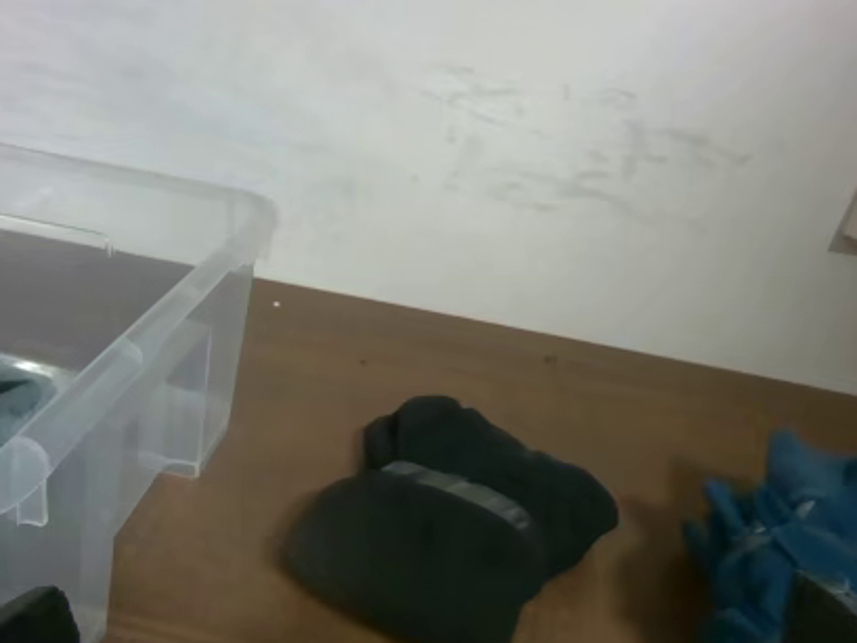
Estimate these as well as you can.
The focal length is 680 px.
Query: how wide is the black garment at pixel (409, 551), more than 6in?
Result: no
